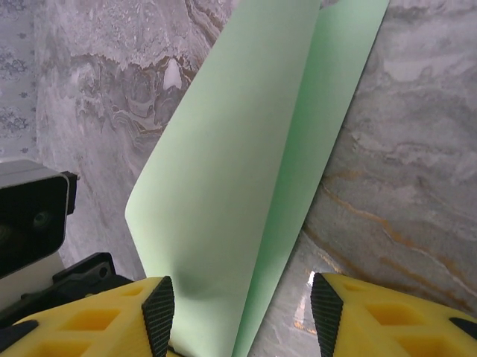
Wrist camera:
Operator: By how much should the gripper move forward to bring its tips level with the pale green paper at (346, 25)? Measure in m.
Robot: 0.032 m.
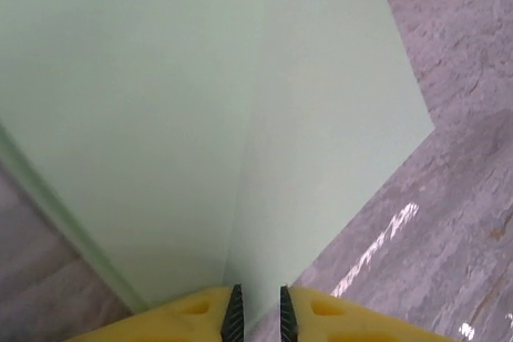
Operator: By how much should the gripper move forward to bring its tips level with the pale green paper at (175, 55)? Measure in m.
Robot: 0.013 m.
